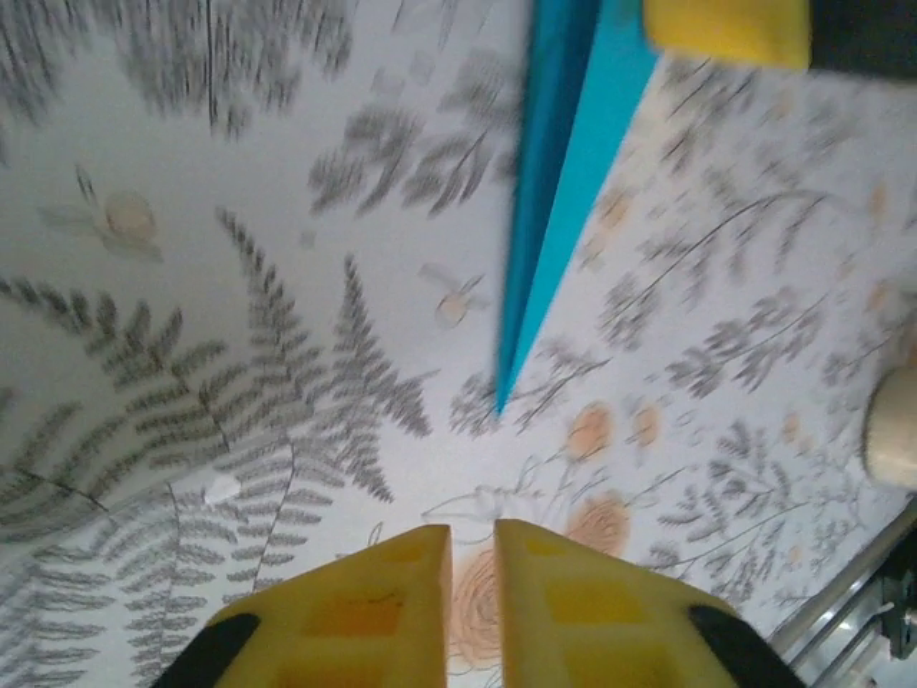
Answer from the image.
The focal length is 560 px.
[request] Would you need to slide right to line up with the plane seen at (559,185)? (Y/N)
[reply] Y
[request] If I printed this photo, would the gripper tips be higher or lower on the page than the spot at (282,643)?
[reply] higher
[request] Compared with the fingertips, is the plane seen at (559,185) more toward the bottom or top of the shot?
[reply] top
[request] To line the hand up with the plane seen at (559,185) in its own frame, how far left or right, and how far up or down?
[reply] right by 24mm / up by 45mm
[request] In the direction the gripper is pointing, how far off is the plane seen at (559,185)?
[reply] 84mm
